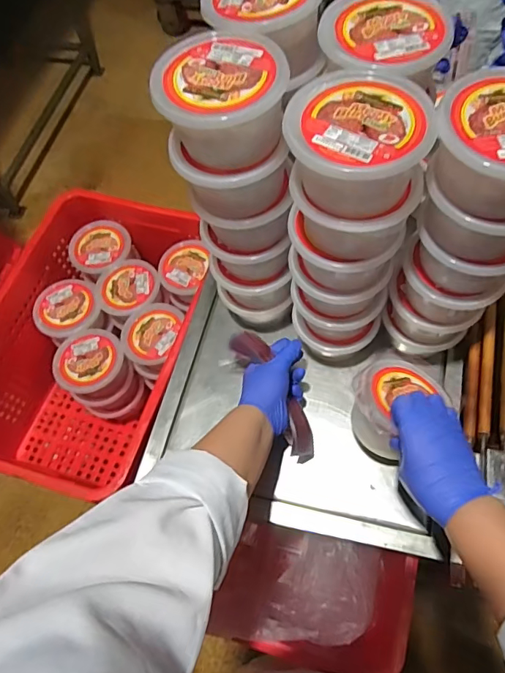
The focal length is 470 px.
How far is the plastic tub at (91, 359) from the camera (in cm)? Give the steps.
Endpoints: (52, 366), (131, 366)
True span ≈ 14.1 cm
Span in the image = 131 - 52 = 79 px
Depth = focal length · true span / span in the image = 470 · 14.1 / 79 = 83.9 cm
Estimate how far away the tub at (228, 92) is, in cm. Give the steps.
Endpoints: (149, 80), (290, 80)
True span ≈ 12.9 cm
Span in the image = 290 - 149 = 141 px
Depth = focal length · true span / span in the image = 470 · 12.9 / 141 = 43.0 cm
